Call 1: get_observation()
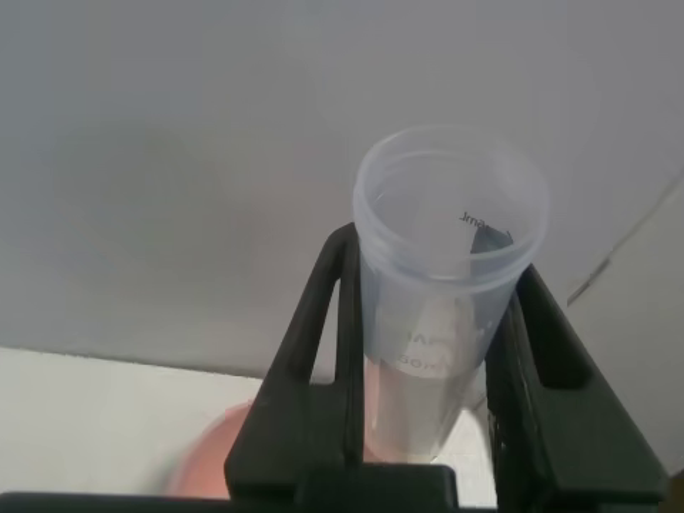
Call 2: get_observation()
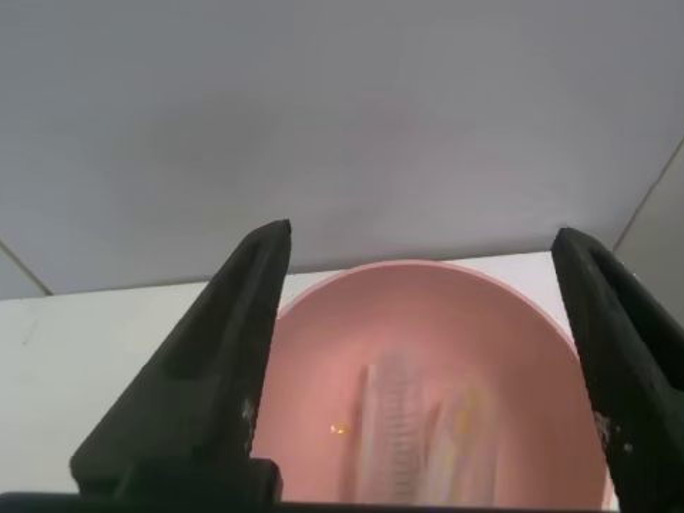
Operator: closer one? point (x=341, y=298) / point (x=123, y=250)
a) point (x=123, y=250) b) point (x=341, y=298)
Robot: b
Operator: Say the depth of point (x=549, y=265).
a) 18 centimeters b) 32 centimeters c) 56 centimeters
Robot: b
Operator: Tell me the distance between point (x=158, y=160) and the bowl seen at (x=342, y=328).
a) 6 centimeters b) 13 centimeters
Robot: b
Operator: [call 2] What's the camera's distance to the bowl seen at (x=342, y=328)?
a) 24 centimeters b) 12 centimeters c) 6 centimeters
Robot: a
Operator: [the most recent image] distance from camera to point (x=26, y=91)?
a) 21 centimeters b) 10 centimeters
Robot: a
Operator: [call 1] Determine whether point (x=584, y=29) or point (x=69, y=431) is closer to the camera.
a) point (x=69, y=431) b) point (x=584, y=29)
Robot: b
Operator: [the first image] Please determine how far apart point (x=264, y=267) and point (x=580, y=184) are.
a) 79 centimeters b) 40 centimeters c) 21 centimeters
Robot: c
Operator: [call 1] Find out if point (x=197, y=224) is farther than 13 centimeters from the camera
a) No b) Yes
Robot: b
